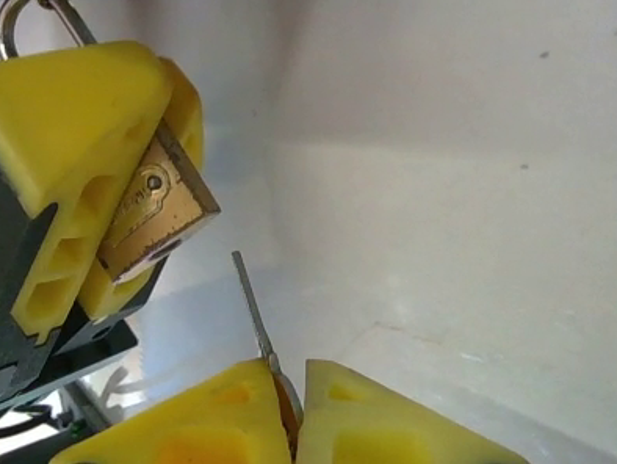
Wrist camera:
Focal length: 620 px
Prompt: So how far away from us is point (495, 287) in this picture, in centimeters? Round it.
Response: 11 centimetres

Prompt: Which one is farther, camera-wise: point (226, 326) or point (384, 18)?
Response: Point (226, 326)

Prompt: Which one is farther, camera-wise: point (414, 237) or point (567, 278)?
Response: Point (414, 237)

Prompt: Give me the depth of point (99, 94). In centimeters, please. Round it.
Response: 12 centimetres

Prompt: distance from point (384, 18) to point (495, 287), in centimeters? Round it.
Response: 5 centimetres

Prompt: What is the distance between the camera and point (173, 162), in centimeters? Round it.
Response: 13 centimetres

Prompt: Between point (99, 94) and point (414, 237), how far is it, in centimeters? Round it.
Response: 7 centimetres

